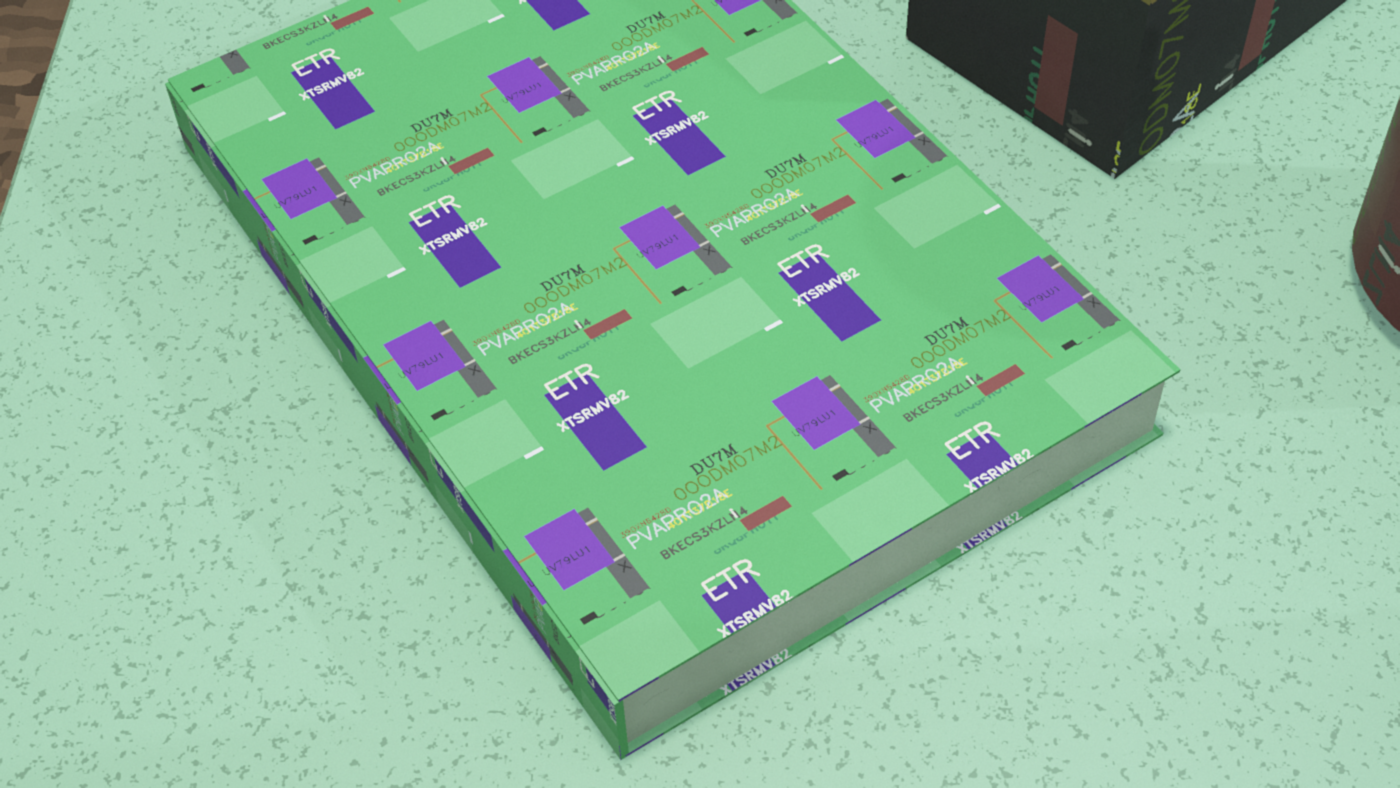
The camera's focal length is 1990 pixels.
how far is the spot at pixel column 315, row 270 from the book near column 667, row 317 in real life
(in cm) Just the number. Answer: 8.1
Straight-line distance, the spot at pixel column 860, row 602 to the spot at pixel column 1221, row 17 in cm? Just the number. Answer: 17.4
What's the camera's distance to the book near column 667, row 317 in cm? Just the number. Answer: 43.7
